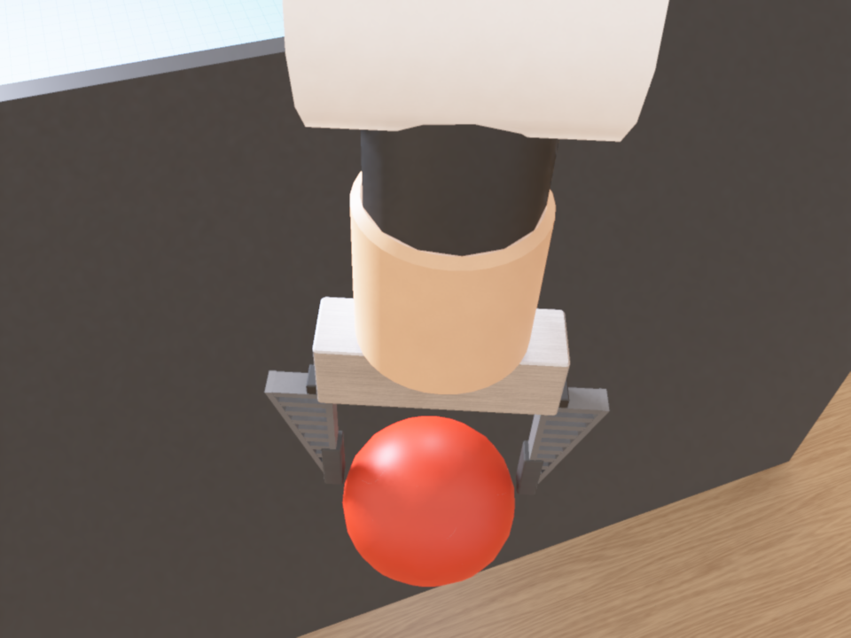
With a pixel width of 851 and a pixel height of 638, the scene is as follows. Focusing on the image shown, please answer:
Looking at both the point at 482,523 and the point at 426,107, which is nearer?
the point at 426,107

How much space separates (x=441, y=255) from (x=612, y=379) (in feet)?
2.974

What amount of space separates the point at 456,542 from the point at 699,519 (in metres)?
1.294

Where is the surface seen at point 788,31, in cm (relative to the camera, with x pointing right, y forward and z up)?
(33.1, 75.2, 26.2)

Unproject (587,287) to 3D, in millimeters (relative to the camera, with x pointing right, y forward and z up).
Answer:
(183, 933, 36)

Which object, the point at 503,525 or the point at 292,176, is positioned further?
the point at 292,176

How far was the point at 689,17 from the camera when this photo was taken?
697mm

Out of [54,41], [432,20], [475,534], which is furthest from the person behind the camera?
[54,41]

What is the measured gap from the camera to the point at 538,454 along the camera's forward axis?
1.212 feet

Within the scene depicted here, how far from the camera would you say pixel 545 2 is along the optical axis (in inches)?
7.09

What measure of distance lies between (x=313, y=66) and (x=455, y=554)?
0.240 metres

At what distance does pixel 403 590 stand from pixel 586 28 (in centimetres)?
131.2

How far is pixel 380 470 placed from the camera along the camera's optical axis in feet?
1.211

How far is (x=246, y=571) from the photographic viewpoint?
3.718ft

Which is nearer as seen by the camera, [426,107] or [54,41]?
[426,107]

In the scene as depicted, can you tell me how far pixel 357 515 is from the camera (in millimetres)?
373

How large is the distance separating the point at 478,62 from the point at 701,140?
0.693 metres

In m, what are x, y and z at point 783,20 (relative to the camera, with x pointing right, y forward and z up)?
(0.321, 0.740, 0.268)

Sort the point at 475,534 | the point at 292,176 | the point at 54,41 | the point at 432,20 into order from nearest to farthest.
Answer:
1. the point at 432,20
2. the point at 475,534
3. the point at 292,176
4. the point at 54,41

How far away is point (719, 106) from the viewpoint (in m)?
0.793

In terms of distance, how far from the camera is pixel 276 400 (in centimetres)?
34.3

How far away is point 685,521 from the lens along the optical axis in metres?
1.523

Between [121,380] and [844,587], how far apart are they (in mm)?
1292
